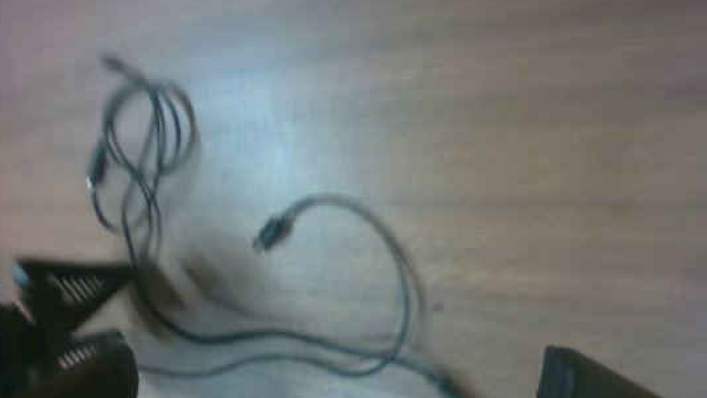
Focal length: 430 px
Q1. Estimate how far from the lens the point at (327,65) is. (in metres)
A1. 0.296 m

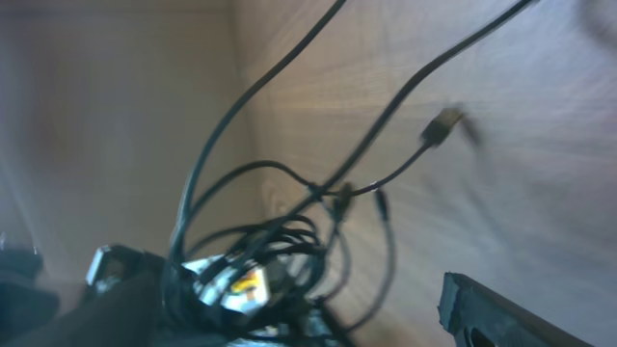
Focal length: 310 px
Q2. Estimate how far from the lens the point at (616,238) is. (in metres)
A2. 0.141 m

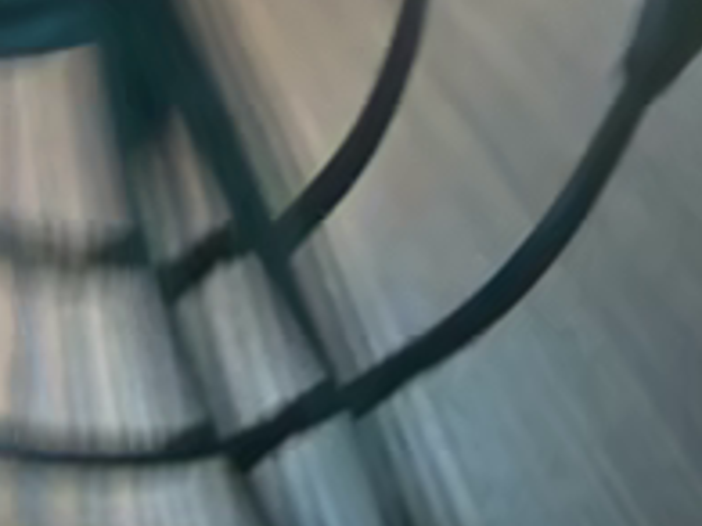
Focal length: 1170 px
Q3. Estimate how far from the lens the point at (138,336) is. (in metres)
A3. 0.329 m

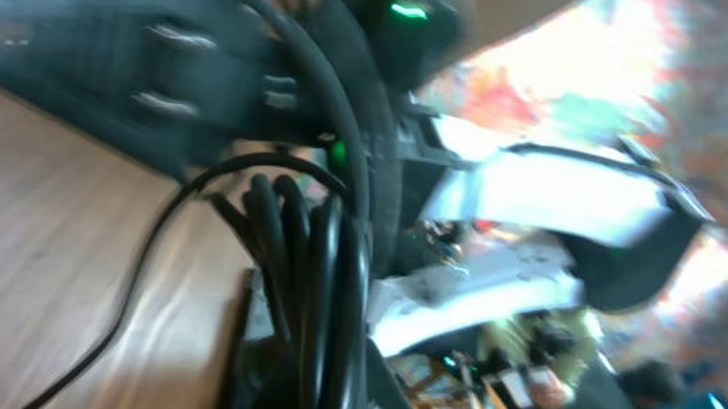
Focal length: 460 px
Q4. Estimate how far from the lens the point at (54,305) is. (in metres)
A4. 0.336 m

